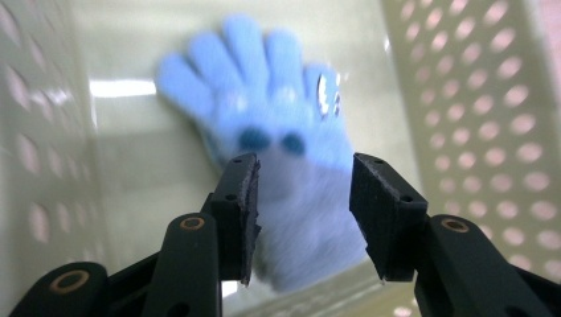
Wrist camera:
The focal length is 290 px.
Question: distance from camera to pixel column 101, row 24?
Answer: 5.3 inches.

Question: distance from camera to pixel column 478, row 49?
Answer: 6.3 inches.

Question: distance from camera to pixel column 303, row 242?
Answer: 4.9 inches.

